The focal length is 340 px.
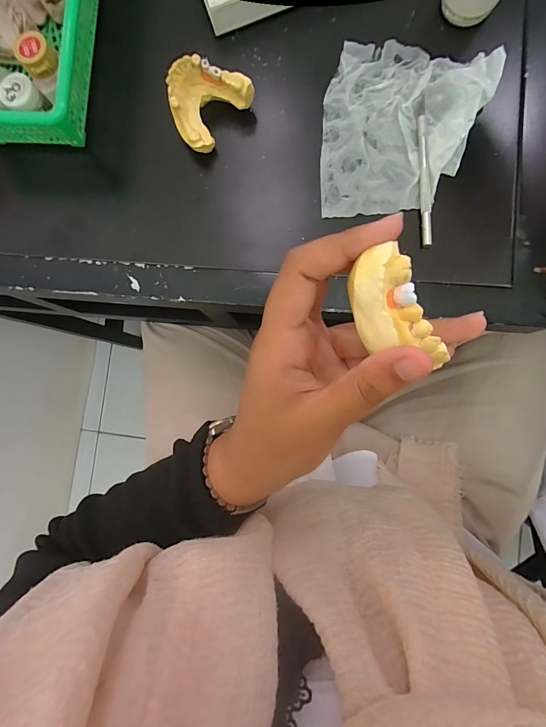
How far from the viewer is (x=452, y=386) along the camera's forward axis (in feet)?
1.363

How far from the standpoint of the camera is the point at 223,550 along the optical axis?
0.570 ft

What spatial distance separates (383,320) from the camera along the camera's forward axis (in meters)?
0.130

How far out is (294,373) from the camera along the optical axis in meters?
0.150

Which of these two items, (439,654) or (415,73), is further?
(415,73)

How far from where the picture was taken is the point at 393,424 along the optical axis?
0.432 m

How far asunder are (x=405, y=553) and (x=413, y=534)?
0.069 ft

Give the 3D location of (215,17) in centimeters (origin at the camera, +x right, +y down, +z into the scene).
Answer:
(-5.2, -31.4, 31.3)

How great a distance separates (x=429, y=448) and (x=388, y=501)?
0.184 m

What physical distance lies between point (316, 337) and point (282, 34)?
13.13 inches

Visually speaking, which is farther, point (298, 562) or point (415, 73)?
point (415, 73)

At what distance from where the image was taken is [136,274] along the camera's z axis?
1.034 ft

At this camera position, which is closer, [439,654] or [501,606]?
[439,654]

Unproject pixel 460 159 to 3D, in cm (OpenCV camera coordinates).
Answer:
(16.3, -17.9, 30.1)

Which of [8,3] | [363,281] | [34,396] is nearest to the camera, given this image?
[363,281]

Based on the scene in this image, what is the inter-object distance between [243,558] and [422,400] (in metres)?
0.331

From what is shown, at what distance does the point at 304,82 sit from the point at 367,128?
0.073 metres

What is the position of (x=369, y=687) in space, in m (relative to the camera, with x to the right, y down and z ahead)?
(0.037, 0.123, 0.131)

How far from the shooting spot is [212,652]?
139 mm

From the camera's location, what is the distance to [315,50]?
0.316 metres

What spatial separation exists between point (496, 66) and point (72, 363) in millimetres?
1033

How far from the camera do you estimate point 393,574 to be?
0.561 feet

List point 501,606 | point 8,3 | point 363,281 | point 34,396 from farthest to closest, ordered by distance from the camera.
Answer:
point 34,396
point 8,3
point 501,606
point 363,281
